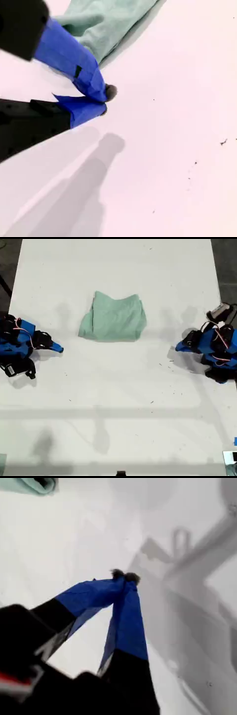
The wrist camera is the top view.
I want to know how far pixel [28, 158] is from the camera. [cm]
Answer:
Approximately 19.0 cm.
I want to know how far pixel [136, 195] is from the camera. [cm]
Answer:
Approximately 12.4 cm.
I want to know how far pixel [95, 130] is from the camera. [cm]
Answer:
Approximately 17.8 cm.
I want to know how far pixel [122, 154] is from the camera. [cm]
Answer:
Approximately 14.9 cm.
I want to know how far pixel [127, 181] is from the camera. [cm]
Answer:
Approximately 13.3 cm.
I want to know how far pixel [33, 182] is from the camera. [cm]
Answer:
Approximately 16.6 cm.
How far from the camera would you say pixel [139, 162] is, in cm?
Answer:
Approximately 13.8 cm.
Not the pixel distance, the real one: how far is pixel [95, 130] from pixel [136, 195], in cm?
Answer:
Approximately 7.2 cm.
